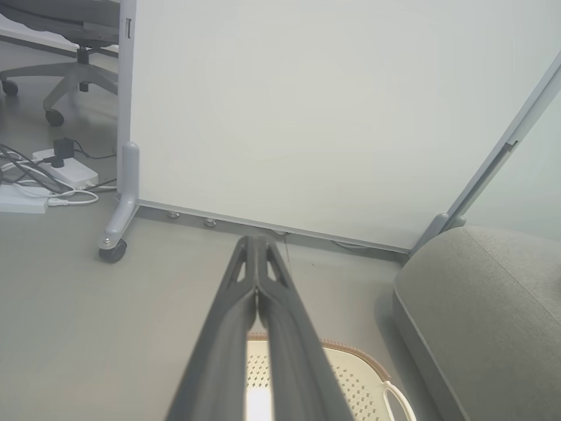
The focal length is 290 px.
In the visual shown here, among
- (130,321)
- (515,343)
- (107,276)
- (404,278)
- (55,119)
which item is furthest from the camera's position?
(55,119)

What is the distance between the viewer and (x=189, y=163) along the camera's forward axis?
72.0 cm

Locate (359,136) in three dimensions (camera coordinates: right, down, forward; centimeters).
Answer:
(20.0, -18.8, 73.9)

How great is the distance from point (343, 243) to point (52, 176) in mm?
962

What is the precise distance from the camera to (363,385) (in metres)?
0.487

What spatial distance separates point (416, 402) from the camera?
1.990ft

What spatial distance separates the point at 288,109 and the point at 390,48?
0.822 ft

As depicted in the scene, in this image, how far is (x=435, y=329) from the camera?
0.586 metres

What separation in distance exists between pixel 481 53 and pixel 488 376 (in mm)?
657

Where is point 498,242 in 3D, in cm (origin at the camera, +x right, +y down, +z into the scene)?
(42.3, 6.2, 57.8)

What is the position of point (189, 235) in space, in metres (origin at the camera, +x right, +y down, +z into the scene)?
(-0.262, 0.072, 0.812)

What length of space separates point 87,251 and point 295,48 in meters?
0.669

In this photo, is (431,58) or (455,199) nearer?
(431,58)

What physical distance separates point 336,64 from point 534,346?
60.7cm

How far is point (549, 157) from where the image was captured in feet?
2.801

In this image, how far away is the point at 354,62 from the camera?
629 millimetres

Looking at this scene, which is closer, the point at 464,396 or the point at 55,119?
the point at 464,396

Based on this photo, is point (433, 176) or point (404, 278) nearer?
point (404, 278)

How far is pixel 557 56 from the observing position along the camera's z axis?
676mm

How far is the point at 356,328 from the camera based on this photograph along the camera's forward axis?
2.373ft

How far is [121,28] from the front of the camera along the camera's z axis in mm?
526

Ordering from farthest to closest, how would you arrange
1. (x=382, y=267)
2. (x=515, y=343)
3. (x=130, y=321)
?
(x=382, y=267), (x=130, y=321), (x=515, y=343)

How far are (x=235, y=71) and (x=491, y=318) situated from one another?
26.22 inches
